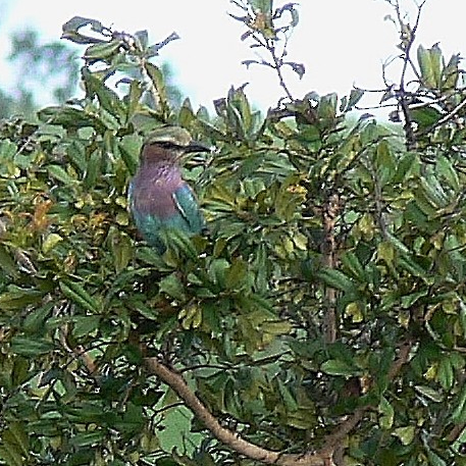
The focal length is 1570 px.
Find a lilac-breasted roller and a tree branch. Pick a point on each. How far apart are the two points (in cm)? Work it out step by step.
Lilac-breasted roller: pixel (164, 187), depth ≈ 211.6 cm
Tree branch: pixel (330, 263), depth ≈ 209.2 cm
Gap across the image ≈ 24.4 cm
Depth gap = 211.6 - 209.2 = 2.4 cm
Distance = √(gap across the image² + depth gap²) = √(24.4² + 2.4²) = 24.5 cm
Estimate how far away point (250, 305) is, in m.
1.940
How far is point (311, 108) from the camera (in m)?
2.123
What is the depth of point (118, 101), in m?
2.233
